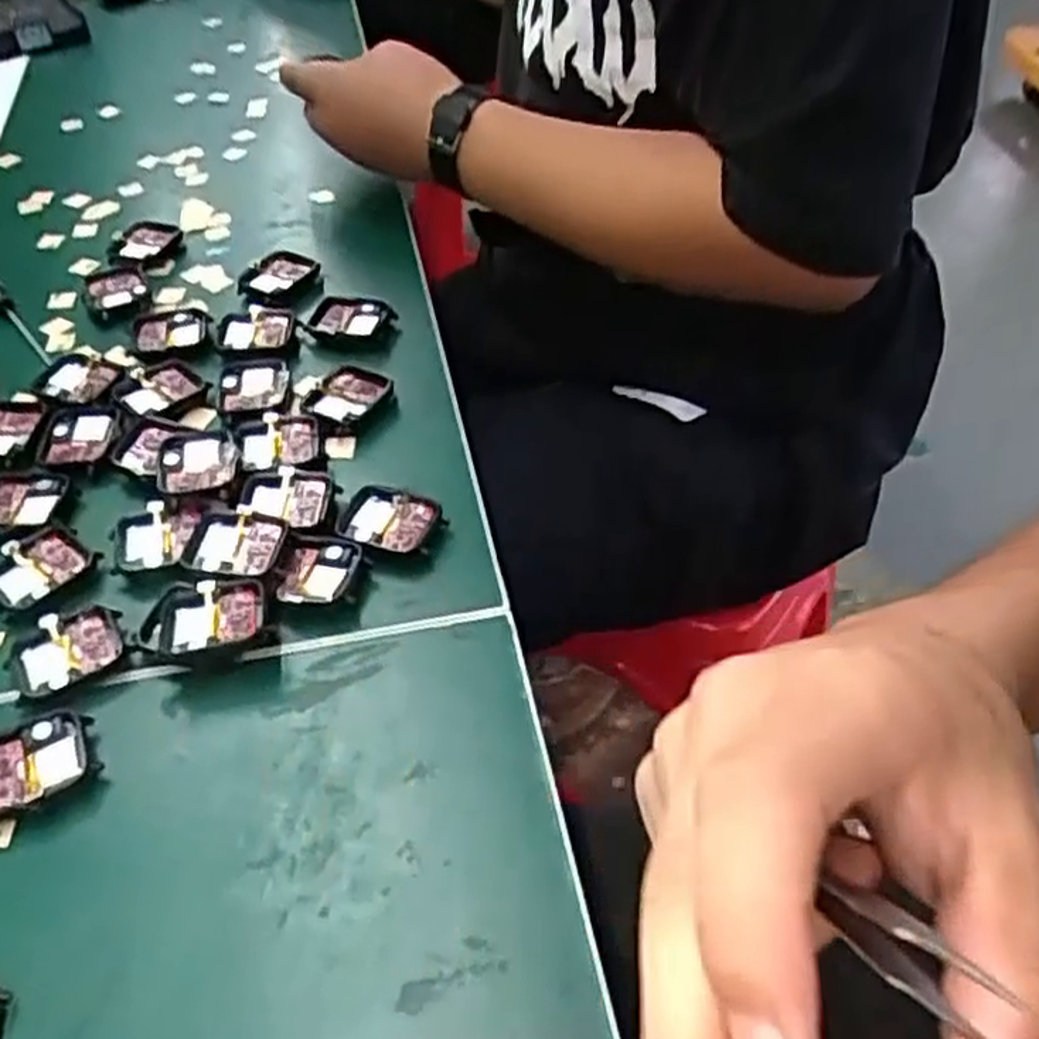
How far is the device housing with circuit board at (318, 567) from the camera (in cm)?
43.3
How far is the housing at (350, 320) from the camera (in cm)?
57.3
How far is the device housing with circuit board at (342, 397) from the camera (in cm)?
52.2
